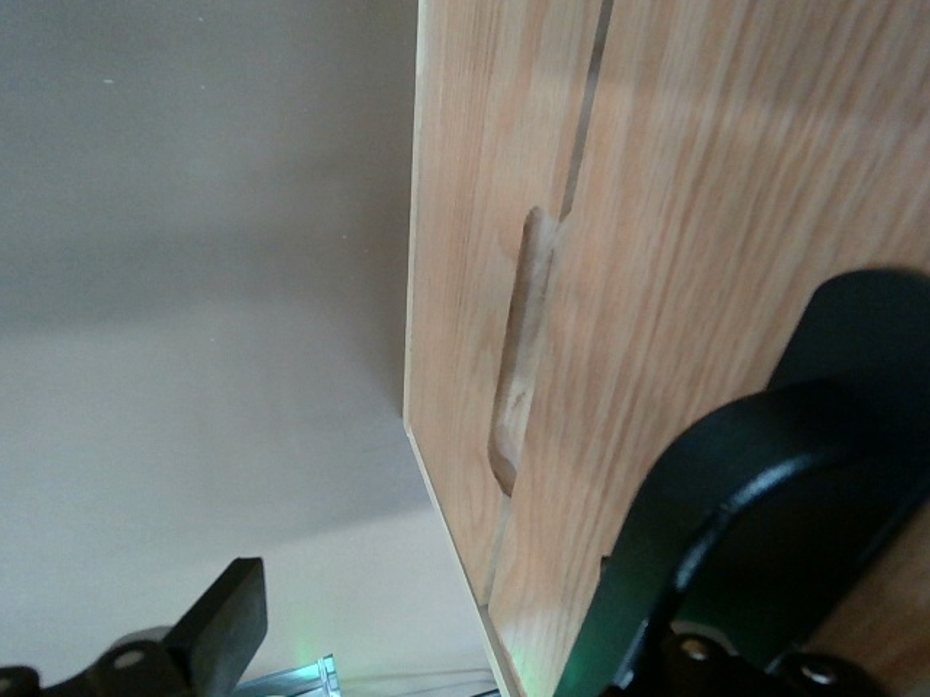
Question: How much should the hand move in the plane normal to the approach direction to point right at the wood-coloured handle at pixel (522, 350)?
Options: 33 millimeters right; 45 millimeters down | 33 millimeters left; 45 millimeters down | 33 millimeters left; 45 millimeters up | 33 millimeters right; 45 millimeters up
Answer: 33 millimeters right; 45 millimeters up

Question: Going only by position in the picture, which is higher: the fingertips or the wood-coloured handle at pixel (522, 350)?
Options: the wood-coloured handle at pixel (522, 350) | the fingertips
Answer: the wood-coloured handle at pixel (522, 350)

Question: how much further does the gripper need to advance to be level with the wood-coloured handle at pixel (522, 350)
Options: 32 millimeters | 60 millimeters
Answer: 60 millimeters

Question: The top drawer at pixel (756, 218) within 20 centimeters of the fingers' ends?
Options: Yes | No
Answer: Yes

